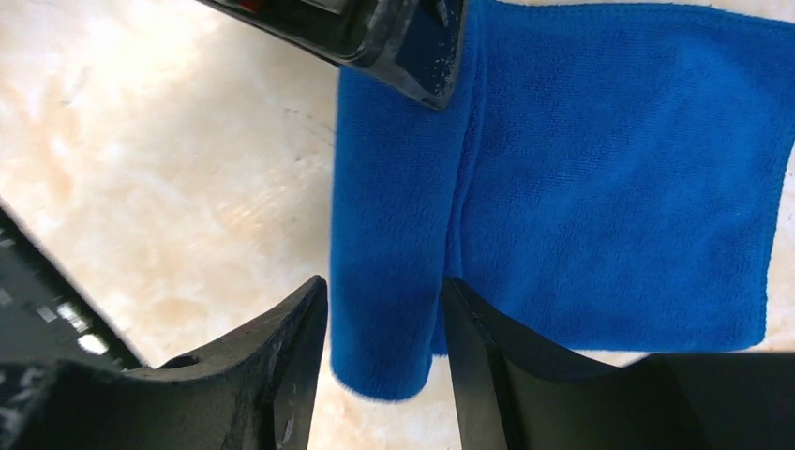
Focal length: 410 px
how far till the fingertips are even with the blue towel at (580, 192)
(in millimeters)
Close to 45mm.

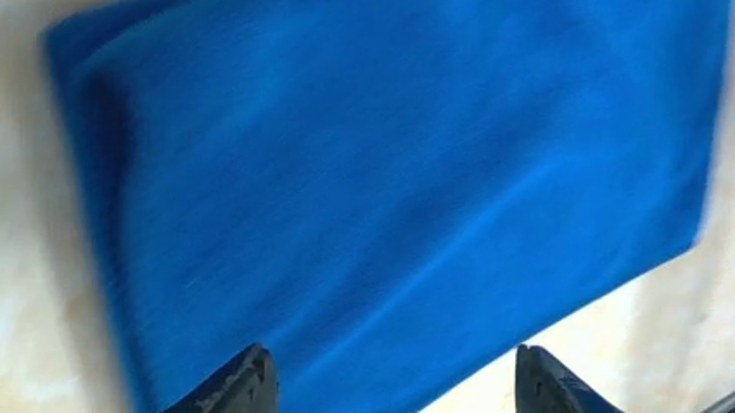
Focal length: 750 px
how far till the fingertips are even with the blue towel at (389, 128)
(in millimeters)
Close to 94mm.

